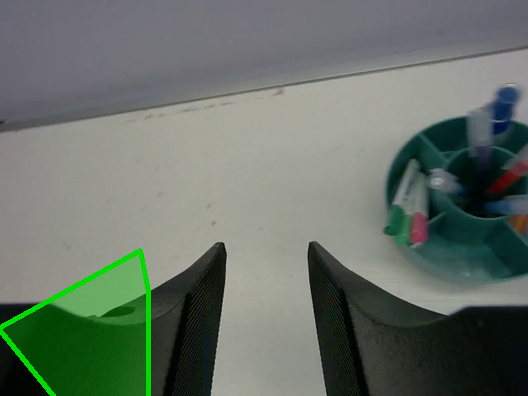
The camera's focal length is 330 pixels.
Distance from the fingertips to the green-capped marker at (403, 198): 7 inches.
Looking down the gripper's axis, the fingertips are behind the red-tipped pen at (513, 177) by 4 inches.
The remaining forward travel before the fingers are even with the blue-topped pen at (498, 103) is 5 inches.
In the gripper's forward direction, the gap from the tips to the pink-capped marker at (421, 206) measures 4 inches.
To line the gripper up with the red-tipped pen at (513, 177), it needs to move 7 inches right.
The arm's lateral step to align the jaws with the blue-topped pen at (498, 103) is 7 inches right.
